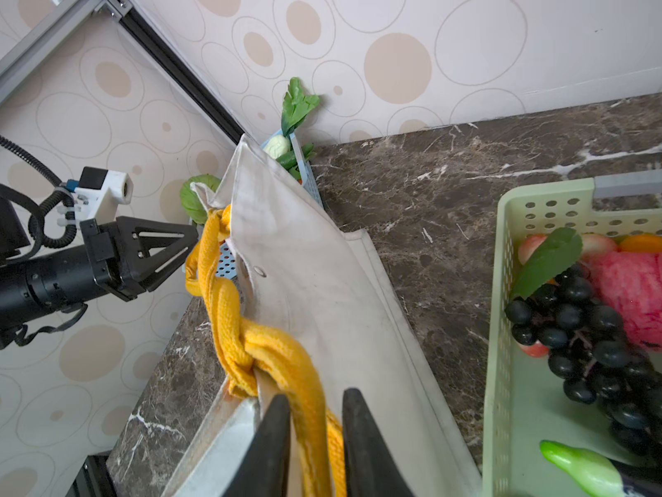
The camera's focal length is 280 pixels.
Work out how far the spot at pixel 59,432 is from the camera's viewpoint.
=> About 49.9 cm.
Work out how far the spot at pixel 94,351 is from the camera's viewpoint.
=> About 53.0 cm.
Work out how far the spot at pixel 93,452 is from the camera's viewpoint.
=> About 54.5 cm.
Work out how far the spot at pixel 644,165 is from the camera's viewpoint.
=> About 29.7 cm.
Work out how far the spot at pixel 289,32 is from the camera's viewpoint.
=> About 44.1 cm.
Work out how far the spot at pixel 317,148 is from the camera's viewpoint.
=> About 62.5 cm.
